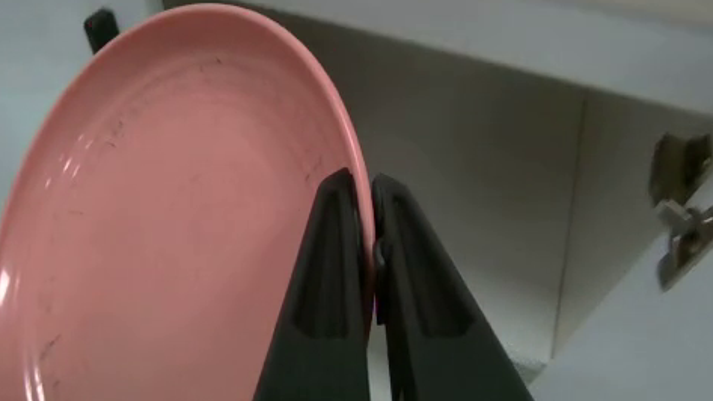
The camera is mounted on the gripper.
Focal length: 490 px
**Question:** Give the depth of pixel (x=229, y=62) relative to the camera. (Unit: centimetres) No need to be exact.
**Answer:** 15 centimetres

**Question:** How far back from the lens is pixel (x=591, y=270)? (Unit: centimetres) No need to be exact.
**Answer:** 45 centimetres

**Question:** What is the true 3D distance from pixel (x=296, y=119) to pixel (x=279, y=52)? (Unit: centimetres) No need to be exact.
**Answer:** 2 centimetres

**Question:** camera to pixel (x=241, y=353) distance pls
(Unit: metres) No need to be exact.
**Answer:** 0.14 metres

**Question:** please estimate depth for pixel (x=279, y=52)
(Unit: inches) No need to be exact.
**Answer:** 5 inches

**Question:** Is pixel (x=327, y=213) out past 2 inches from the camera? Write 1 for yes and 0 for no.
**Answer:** 1

